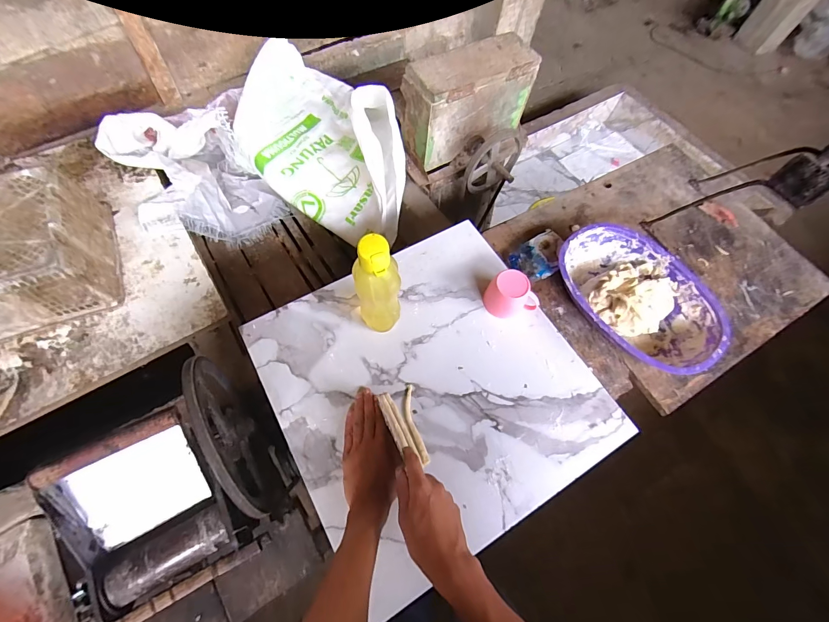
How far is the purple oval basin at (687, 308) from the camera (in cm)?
67.6
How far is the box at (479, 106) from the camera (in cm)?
100.1
